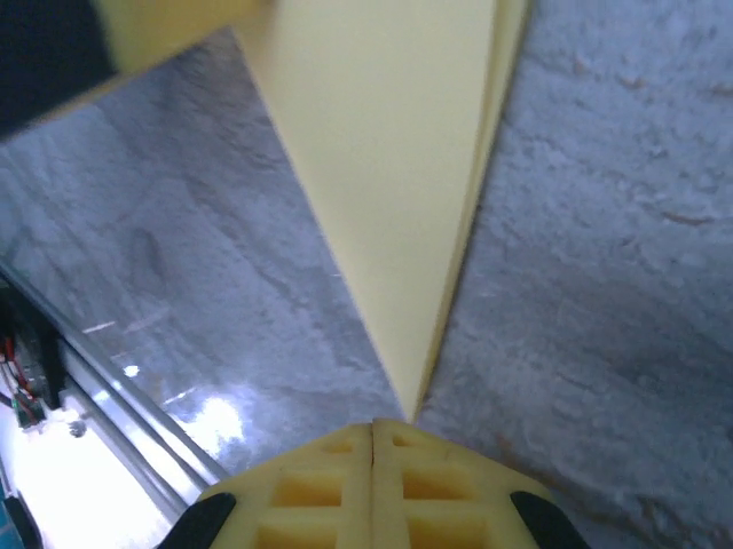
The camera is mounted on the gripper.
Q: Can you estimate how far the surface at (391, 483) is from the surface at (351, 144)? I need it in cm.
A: 6.6 centimeters.
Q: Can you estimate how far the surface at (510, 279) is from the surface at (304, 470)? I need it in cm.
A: 4.9 centimeters.
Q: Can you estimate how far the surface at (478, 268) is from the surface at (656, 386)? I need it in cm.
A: 3.5 centimeters.
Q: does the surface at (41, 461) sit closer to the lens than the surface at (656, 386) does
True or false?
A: False.
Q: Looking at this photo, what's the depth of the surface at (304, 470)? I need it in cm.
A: 7.1 centimeters.
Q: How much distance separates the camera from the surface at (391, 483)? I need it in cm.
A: 6.6 centimeters.
